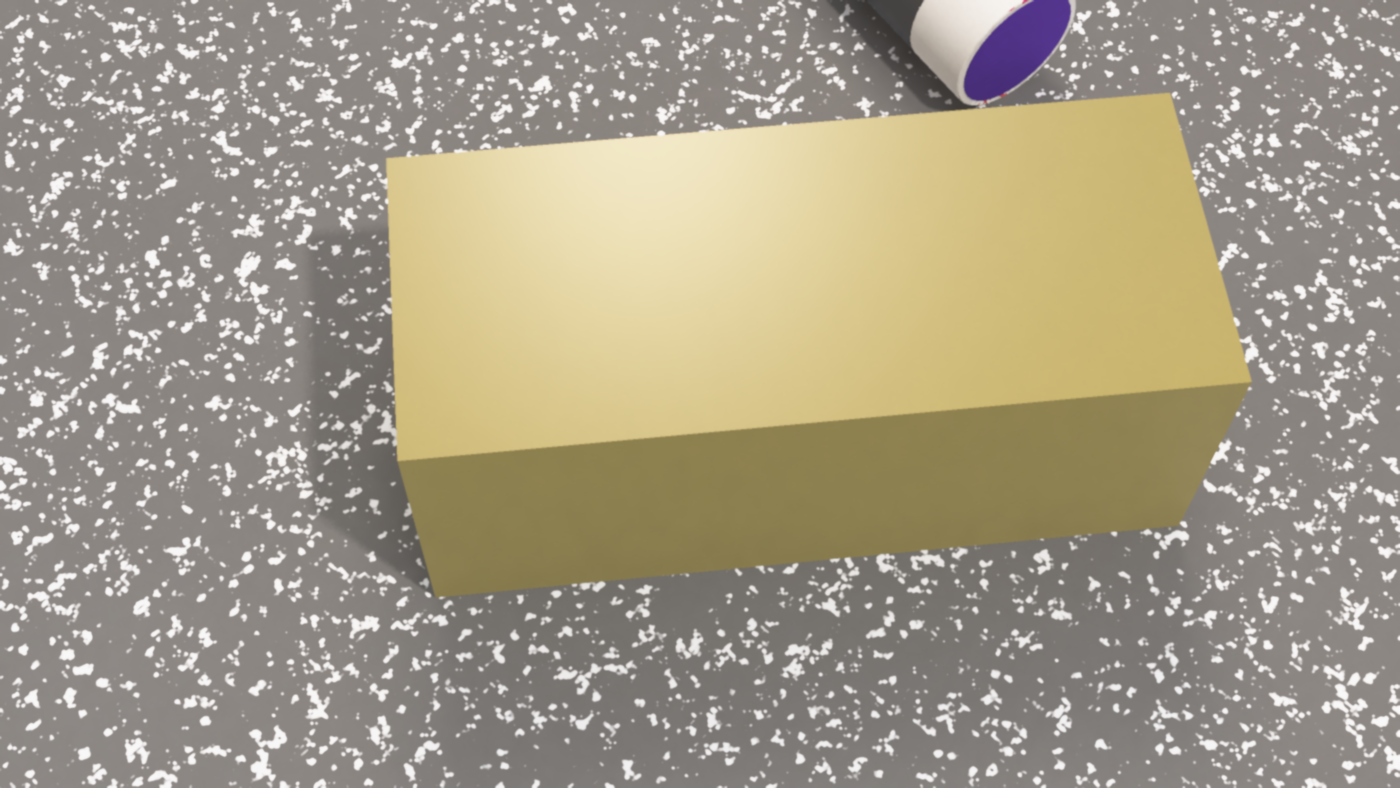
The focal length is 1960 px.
Question: Now find how far the point at (861, 549) is from the block at (804, 342). Answer in millimetres.
Answer: 46 millimeters

Question: please estimate depth for the block at (804, 342)
Answer in millimetres.
Answer: 271 millimeters

Question: What depth would a depth sensor at the camera report for the point at (800, 739), in millimetres?
Answer: 291 millimeters

Question: Let me know the depth of the point at (861, 549). Answer in millimetres.
Answer: 303 millimeters

Question: In terms of depth, which comes first from the camera: the point at (925, 527) or the point at (1364, 114)?
Answer: the point at (925, 527)

